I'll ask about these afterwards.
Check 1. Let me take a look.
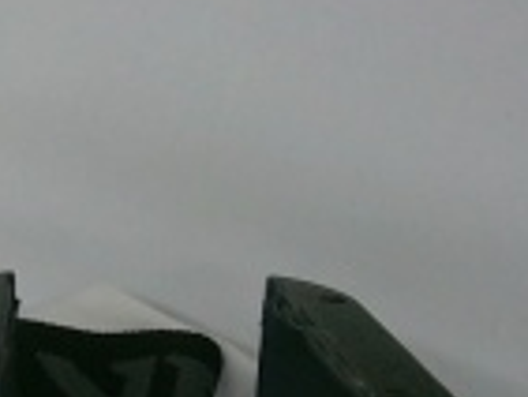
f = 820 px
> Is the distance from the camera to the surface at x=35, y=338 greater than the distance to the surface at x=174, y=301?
No
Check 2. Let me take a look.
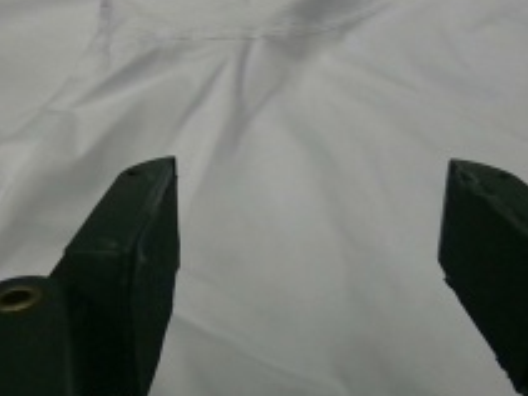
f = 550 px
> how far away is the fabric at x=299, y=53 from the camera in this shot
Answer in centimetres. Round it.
26
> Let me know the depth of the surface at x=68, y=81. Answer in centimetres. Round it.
25
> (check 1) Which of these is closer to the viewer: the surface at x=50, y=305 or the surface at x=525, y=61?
surface at x=50, y=305
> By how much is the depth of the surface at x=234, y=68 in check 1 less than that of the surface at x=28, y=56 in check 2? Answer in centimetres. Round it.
8
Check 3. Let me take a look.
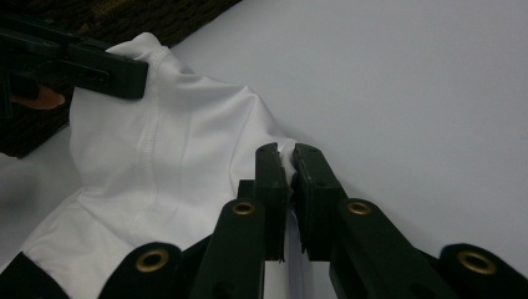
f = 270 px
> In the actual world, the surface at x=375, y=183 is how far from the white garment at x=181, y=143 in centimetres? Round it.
13
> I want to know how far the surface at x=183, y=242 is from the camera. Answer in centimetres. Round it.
17
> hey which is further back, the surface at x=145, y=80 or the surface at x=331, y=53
surface at x=331, y=53
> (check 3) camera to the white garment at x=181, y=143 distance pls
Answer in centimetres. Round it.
17
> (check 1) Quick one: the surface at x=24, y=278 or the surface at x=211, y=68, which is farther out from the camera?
surface at x=211, y=68
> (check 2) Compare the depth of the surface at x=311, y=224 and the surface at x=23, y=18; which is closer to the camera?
surface at x=311, y=224
